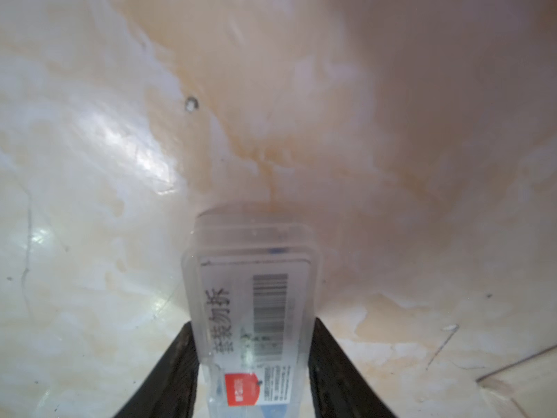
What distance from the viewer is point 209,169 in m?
0.066

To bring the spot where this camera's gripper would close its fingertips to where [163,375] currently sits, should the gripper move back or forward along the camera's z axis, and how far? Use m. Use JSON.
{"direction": "back", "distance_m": 0.031}

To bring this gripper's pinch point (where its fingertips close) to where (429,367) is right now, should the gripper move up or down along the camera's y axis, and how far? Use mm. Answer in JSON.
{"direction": "down", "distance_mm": 27}

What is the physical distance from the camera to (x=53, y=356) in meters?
0.094

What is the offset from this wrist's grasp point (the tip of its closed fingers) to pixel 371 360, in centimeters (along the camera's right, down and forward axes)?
(5.4, 2.0, 2.5)

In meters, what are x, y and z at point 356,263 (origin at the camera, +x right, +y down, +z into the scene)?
(0.028, 0.018, 0.091)

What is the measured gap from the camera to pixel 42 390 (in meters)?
0.104

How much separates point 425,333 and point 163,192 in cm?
12.6

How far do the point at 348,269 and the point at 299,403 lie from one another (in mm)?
56

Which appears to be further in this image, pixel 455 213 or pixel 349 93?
pixel 455 213

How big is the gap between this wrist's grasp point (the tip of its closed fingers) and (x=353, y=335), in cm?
4.5

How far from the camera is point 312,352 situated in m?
0.091

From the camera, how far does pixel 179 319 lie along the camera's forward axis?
93 millimetres

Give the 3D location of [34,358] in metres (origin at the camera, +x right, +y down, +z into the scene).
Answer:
(-0.107, 0.061, 0.093)

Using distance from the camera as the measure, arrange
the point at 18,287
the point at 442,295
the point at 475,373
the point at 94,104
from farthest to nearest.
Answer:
the point at 475,373 > the point at 442,295 > the point at 18,287 > the point at 94,104

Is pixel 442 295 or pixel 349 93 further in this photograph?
pixel 442 295

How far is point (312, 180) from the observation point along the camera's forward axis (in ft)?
0.238

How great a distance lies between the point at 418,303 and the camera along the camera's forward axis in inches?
4.15

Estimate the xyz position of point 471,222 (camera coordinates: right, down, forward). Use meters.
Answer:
(0.066, 0.004, 0.089)

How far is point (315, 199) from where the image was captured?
0.248 ft

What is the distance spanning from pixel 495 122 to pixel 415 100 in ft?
0.084

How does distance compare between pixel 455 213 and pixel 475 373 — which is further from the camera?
pixel 475 373

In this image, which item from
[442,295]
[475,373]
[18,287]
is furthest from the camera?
[475,373]

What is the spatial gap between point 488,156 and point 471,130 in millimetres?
11

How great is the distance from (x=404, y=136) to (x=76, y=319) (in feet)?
0.432

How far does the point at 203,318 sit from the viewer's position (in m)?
0.072

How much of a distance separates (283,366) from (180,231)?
0.058m
